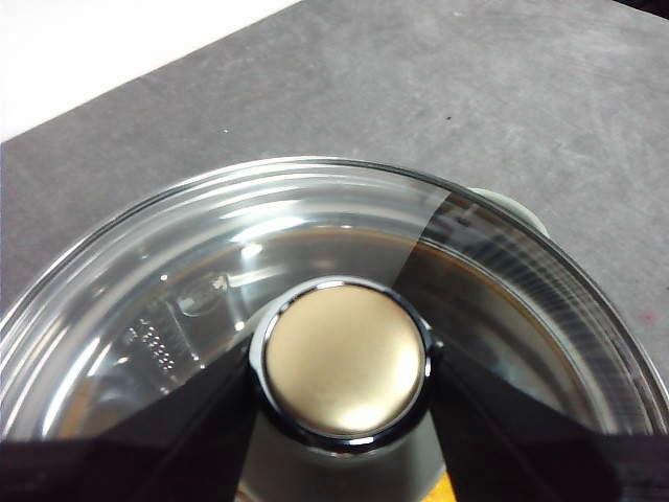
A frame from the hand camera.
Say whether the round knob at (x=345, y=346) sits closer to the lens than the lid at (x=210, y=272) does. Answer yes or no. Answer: Yes.
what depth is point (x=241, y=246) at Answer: Approximately 20.1 centimeters.
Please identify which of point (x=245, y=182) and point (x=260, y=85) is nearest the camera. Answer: Point (x=245, y=182).
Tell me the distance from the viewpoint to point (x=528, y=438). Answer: Approximately 7.7 centimeters.
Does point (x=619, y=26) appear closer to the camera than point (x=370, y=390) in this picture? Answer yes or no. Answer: No.
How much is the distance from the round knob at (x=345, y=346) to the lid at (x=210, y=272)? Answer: Approximately 10.4 centimeters.
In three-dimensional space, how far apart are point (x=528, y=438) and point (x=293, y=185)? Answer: Approximately 15.1 centimeters.
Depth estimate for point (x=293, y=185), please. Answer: Approximately 20.6 centimeters.
